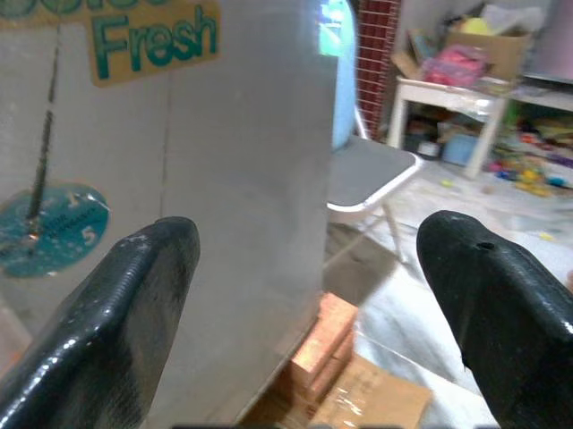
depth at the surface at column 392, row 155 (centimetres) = 103
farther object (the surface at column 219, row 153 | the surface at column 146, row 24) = surface at column 219, row 153
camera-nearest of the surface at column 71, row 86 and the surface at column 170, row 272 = surface at column 170, row 272
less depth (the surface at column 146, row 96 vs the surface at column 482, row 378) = surface at column 482, row 378
